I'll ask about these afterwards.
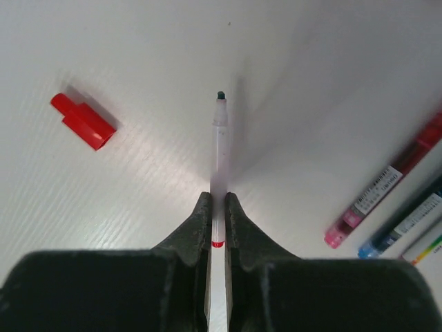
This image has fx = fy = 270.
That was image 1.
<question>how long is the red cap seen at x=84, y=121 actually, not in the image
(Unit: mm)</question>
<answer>34 mm</answer>
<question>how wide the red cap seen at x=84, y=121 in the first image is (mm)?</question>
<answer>15 mm</answer>
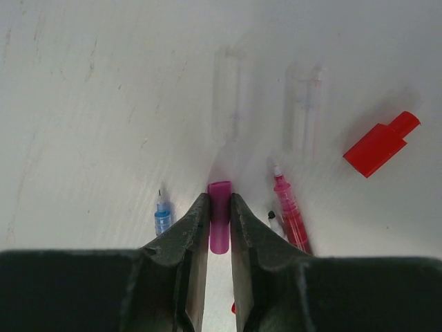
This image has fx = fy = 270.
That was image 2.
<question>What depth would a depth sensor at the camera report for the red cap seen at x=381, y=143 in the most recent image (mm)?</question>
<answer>125 mm</answer>
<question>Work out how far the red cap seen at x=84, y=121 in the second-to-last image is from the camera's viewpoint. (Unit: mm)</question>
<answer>143 mm</answer>
